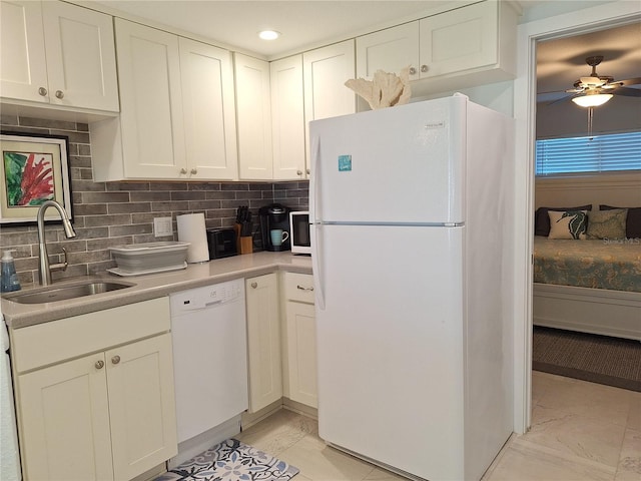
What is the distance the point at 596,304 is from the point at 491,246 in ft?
7.61

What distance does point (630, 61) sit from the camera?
413cm

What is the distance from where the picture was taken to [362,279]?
2.10 m

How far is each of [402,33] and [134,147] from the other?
153 cm

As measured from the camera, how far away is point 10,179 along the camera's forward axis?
7.11ft

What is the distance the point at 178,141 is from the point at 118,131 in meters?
0.33

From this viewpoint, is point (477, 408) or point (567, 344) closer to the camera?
point (477, 408)

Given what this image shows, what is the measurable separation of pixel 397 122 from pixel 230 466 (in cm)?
182

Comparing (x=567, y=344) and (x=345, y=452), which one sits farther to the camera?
(x=567, y=344)

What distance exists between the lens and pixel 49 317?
1697mm

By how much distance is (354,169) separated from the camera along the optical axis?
2068mm

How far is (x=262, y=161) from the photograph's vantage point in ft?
9.91

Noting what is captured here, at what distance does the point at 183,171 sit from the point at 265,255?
0.82m

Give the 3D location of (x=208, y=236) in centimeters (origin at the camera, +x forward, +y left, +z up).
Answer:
(293, 72, 2)

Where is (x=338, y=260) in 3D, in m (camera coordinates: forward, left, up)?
(2.18, -0.08, -0.09)

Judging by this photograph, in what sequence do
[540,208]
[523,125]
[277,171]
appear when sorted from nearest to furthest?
[523,125]
[277,171]
[540,208]

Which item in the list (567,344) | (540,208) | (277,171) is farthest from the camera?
(540,208)

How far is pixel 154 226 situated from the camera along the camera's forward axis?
2.75m

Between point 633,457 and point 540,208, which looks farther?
point 540,208

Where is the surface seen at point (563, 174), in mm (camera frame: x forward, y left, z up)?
(5820, -3089, 834)

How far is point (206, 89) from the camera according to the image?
2664 mm

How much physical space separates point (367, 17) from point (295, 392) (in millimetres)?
2135

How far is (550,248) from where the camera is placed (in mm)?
4379
